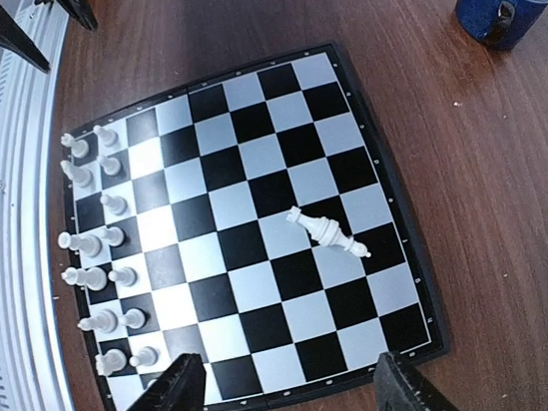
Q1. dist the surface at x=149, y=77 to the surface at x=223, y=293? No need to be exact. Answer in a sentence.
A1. The direct distance between the surface at x=149, y=77 and the surface at x=223, y=293 works out to 23 cm.

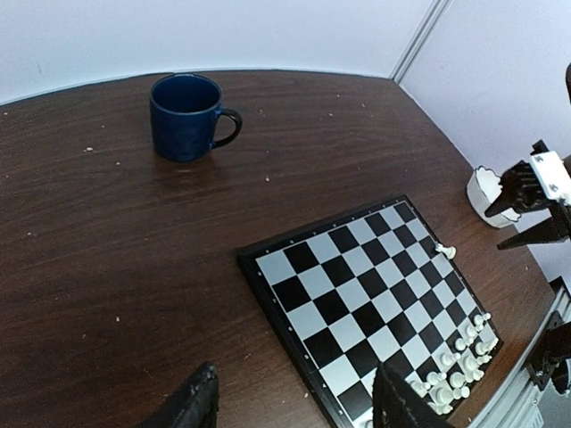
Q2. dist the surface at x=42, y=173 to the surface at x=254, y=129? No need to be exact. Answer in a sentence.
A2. The direct distance between the surface at x=42, y=173 and the surface at x=254, y=129 works out to 32 cm.

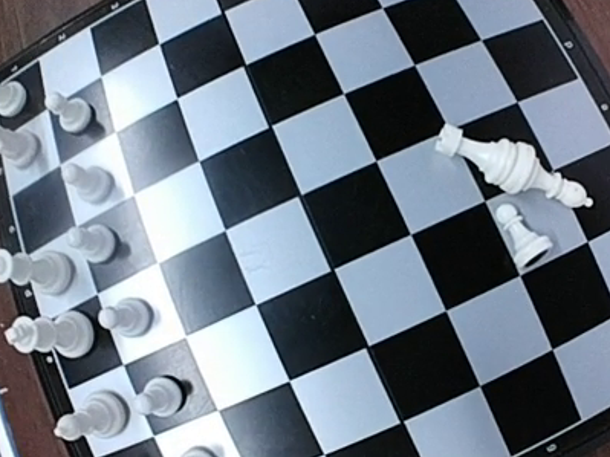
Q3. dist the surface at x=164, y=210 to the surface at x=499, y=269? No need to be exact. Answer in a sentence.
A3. The direct distance between the surface at x=164, y=210 and the surface at x=499, y=269 works out to 13 cm.

